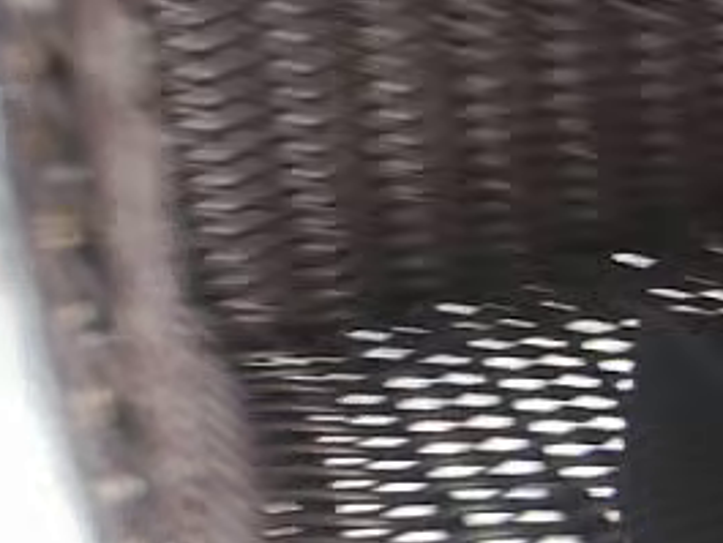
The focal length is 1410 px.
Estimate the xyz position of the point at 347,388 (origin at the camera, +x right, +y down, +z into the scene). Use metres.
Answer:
(-0.003, 0.023, 0.293)

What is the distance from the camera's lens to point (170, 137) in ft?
0.912

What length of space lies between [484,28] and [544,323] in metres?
0.063

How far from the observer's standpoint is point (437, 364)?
297 millimetres

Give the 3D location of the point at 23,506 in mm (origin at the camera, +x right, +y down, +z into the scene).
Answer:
(-70, 48, 294)

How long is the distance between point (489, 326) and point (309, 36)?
0.237 ft

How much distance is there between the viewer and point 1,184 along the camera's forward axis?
0.274 m

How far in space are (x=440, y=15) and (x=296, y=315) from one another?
0.229 ft

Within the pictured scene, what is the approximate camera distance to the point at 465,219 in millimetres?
305

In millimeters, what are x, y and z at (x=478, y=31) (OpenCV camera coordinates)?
(24, -50, 292)

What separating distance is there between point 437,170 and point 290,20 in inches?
1.82

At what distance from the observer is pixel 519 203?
1.006ft

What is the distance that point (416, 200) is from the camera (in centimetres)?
30.0

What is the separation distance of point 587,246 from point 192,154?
90mm

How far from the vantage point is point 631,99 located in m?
0.305

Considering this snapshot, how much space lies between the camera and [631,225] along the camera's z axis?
31.5 centimetres

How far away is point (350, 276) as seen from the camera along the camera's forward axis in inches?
11.89
